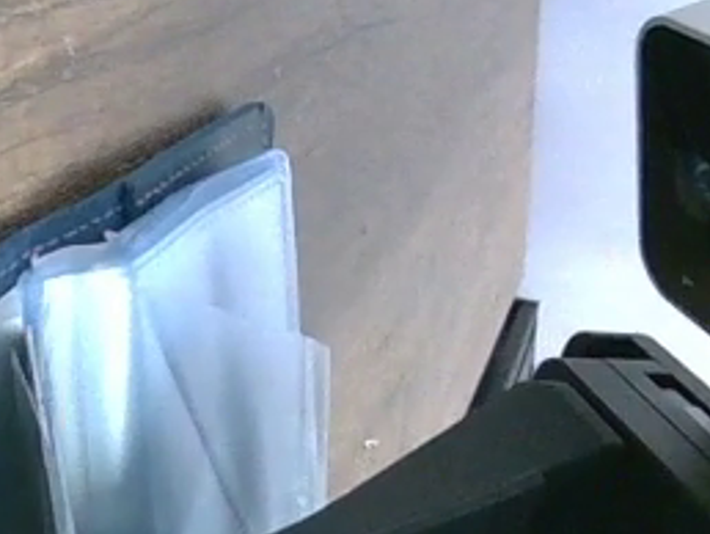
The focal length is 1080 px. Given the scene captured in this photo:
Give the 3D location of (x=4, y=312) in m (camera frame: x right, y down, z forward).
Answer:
(-0.040, 0.005, 0.120)

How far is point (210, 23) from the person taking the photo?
0.598 ft

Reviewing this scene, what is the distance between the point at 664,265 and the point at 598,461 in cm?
2.9

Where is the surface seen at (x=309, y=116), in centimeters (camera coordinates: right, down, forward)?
(-1.1, -3.2, 23.8)

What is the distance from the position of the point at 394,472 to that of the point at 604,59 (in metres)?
0.536

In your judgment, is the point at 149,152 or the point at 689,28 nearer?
the point at 689,28

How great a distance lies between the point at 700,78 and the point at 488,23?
324mm

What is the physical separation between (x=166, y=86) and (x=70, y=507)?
70 mm

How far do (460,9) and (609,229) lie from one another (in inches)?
12.67

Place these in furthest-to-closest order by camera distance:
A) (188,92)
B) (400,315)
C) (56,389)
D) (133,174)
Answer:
(400,315)
(188,92)
(133,174)
(56,389)

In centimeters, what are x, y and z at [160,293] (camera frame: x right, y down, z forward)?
(-2.6, 0.3, 14.0)

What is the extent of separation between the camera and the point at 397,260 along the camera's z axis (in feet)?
1.104

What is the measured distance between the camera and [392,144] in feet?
1.032

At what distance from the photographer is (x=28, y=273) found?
0.125m

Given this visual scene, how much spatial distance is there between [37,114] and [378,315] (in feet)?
0.643

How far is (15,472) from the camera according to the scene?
0.116m

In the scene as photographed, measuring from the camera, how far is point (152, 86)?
0.534 feet

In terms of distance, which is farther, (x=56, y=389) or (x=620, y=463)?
(x=620, y=463)

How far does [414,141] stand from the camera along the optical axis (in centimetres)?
34.2

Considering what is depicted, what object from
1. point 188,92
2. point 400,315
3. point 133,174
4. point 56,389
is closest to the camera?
point 56,389

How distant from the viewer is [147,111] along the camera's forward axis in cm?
16.1

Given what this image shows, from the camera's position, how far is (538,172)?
68.5 cm
